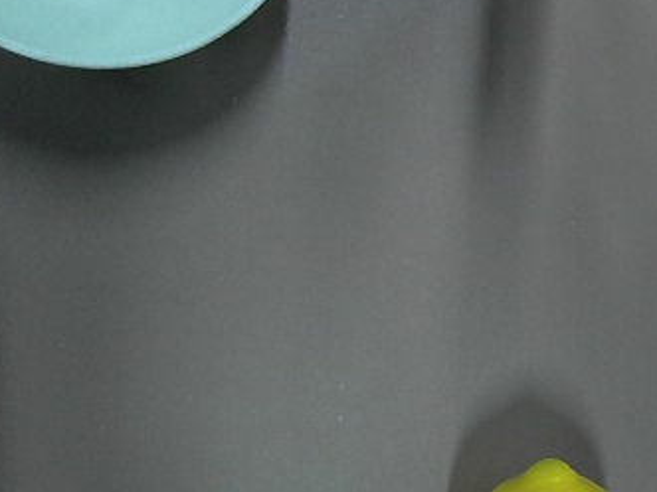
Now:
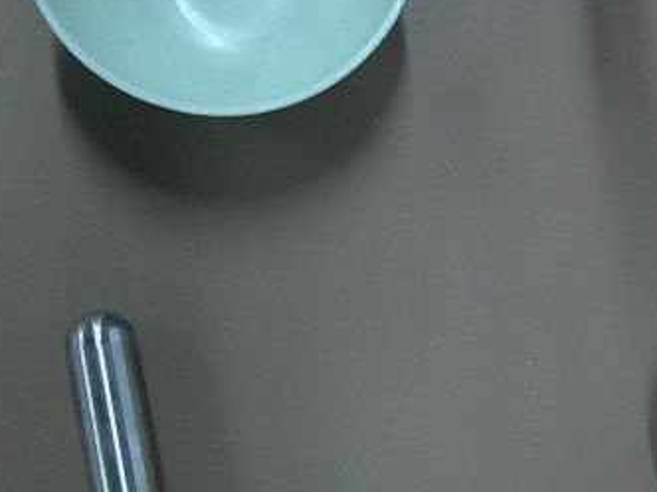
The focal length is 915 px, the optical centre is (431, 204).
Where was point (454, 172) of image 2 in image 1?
[307, 173]
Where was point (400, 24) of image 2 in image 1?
[281, 5]
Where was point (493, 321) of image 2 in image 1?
[314, 334]
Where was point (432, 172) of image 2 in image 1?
[284, 168]
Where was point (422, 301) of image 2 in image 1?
[244, 299]
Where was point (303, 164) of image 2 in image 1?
[148, 130]
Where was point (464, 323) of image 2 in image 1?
[283, 330]
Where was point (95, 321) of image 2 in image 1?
out of view
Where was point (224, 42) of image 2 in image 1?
out of view
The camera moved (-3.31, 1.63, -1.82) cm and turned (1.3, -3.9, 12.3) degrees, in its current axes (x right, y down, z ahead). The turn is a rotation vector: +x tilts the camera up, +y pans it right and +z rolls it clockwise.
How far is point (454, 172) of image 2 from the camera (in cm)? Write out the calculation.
Match in image 1: (307, 173)
Lens distortion: small
Corrected for the turn = (307, 173) rotated by (-1.3, 3.9, -12.3) degrees = (368, 214)
Disparity in x = 368 - 454 = -86 px
Pixels from centre = 368 - 431 = -63 px
Depth = (focal length * move right - pixels from centre * move ahead) / disparity = (915 * (-3.31) - (-63) * (-1.82)) / (-86) = (-3028.65 - 114.66) / (-86) = -3143.31 / (-86) = 36.6 cm
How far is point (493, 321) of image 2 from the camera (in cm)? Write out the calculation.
Match in image 1: (314, 334)
Lens distortion: small
Corrected for the turn = (314, 334) rotated by (-1.3, 3.9, -12.3) degrees = (409, 370)
Disparity in x = 409 - 493 = -84 px
Pixels from centre = 409 - 431 = -22 px
Depth = (focal length * move right - pixels from centre * move ahead) / disparity = (915 * (-3.31) - (-22) * (-1.82)) / (-84) = (-3028.65 - 40.04) / (-84) = -3068.69 / (-84) = 36.5 cm
